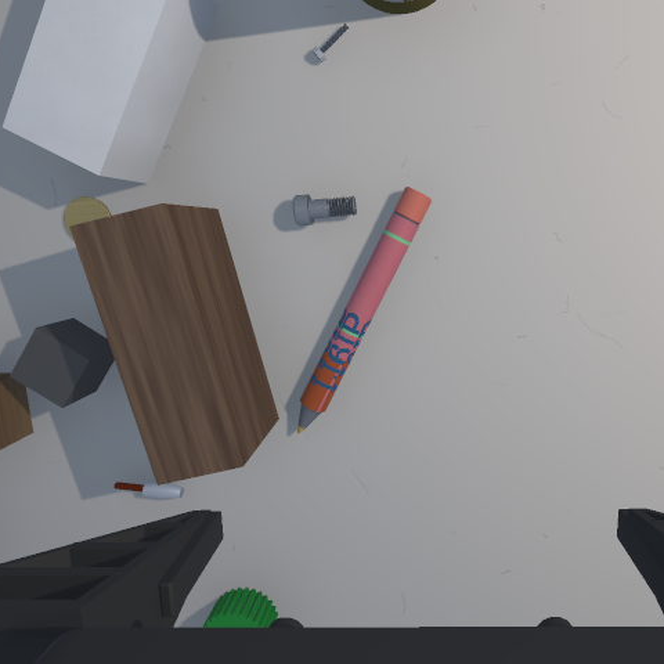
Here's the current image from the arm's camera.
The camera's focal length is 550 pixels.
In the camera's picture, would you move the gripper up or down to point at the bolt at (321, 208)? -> Up.
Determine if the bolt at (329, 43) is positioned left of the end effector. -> Yes.
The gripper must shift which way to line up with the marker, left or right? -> Left.
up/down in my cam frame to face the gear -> Down.
